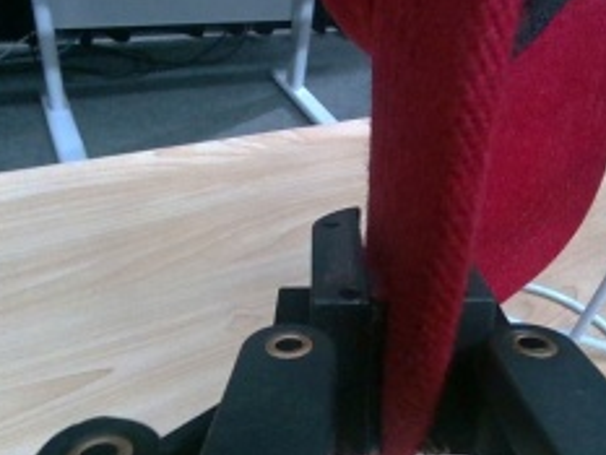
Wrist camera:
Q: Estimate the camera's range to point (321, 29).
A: Around 7.7 ft
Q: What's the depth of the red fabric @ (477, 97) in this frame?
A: Around 0.2 ft
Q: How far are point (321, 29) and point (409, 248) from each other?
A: Around 8.0 ft
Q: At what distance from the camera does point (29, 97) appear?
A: Around 5.6 ft
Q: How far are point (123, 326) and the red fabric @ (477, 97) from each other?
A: Around 0.9 ft
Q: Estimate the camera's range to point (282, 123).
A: Around 5.8 ft
